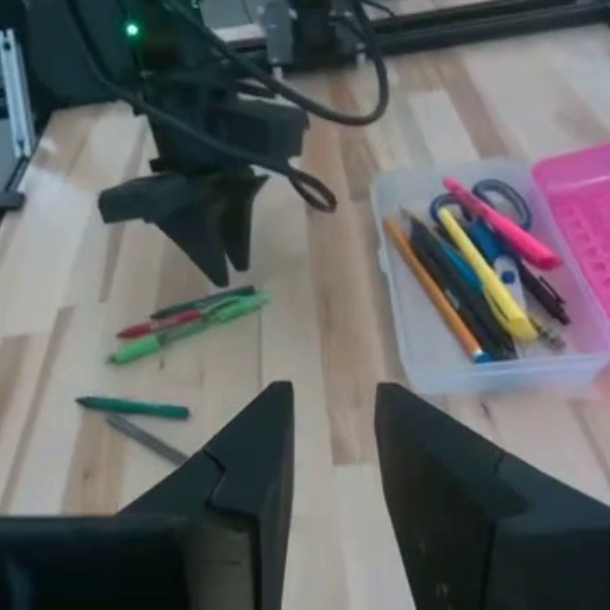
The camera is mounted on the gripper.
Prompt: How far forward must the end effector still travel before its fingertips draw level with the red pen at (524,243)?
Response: In the pointing direction, the distance still to close between the jaws and the red pen at (524,243) is 29.8 centimeters.

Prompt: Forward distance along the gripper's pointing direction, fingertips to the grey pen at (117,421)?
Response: Depth-wise, along the approach, the grey pen at (117,421) lies in front of the fingers by 23.9 centimeters.

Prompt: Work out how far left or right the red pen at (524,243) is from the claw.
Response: To line the gripper up with the red pen at (524,243), it needs to move 16.5 centimeters to the right.

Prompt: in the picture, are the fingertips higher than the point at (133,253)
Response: No.

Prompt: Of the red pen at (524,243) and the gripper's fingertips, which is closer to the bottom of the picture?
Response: The gripper's fingertips are closer to the bottom edge than the red pen at (524,243).

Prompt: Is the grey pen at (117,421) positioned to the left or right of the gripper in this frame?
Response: To center on the grey pen at (117,421), the arm must translate left.

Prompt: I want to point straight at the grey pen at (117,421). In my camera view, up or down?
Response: In the wrist camera image, pointing straight at the grey pen at (117,421) requires the gripper to move down.

